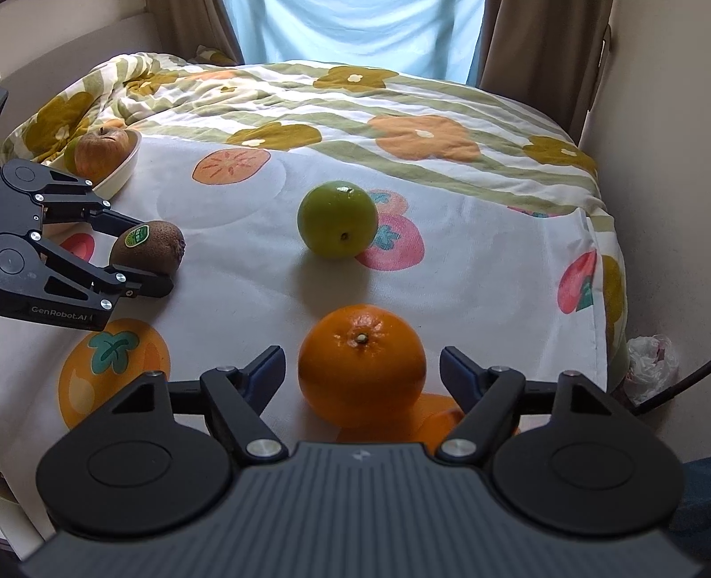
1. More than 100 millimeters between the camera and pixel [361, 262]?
yes
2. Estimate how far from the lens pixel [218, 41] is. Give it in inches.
51.8
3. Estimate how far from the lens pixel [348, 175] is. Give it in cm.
30.7
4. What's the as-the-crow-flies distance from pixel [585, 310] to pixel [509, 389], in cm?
13.4
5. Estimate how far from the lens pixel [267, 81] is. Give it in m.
1.027
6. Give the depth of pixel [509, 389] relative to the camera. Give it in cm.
7.9
